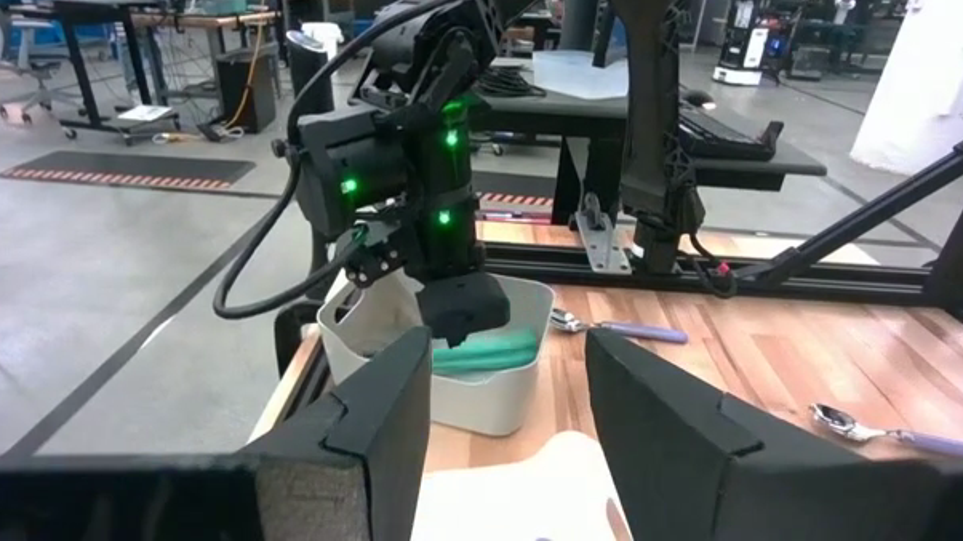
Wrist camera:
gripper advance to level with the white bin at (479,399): 0.256 metres.
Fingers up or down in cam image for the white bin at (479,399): Down.
